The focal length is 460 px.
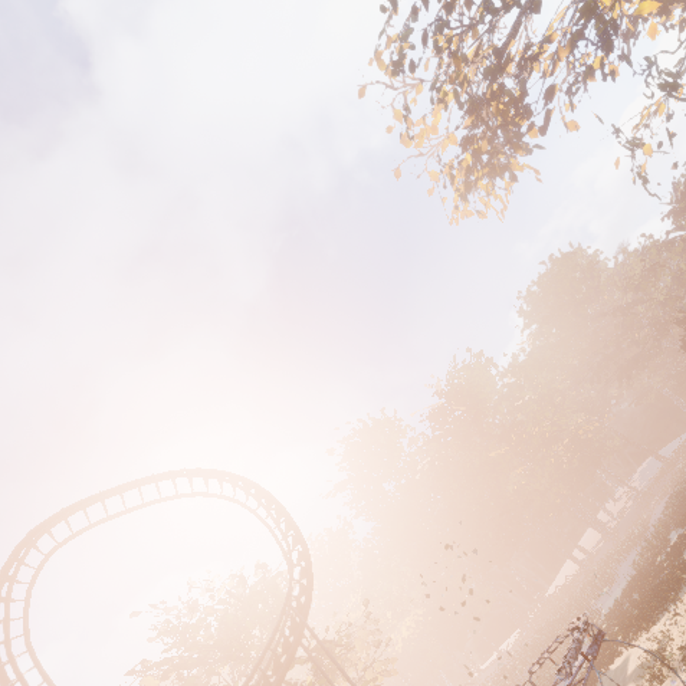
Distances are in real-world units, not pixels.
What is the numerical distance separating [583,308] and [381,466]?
1540 inches

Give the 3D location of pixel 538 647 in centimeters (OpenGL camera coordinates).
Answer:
(1919, -2991, -4108)

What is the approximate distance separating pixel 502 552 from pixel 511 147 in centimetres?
5075

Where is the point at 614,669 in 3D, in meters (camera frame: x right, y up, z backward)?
(12.95, -15.55, -19.59)

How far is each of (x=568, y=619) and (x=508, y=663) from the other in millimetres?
9425

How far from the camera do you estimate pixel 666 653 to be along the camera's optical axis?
15576mm

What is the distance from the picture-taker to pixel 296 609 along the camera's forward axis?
20.5 meters

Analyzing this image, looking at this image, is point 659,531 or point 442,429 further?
point 442,429

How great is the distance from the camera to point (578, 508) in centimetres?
6442

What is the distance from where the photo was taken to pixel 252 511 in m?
25.2

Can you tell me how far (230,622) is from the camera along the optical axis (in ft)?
88.4

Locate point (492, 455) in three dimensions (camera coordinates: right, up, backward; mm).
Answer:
(20232, -15239, -59270)

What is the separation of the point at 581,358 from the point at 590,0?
150 feet

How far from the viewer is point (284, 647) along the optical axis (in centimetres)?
1913

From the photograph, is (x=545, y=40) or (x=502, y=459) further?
(x=502, y=459)

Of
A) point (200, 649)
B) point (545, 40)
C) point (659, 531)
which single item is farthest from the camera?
point (659, 531)

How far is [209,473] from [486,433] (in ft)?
178

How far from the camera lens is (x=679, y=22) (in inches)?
1803

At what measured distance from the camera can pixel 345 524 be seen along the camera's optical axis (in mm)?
64340

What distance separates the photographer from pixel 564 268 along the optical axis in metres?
57.6

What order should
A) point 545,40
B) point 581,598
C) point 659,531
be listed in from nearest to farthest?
point 545,40 → point 659,531 → point 581,598

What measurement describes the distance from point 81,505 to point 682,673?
26.6 m
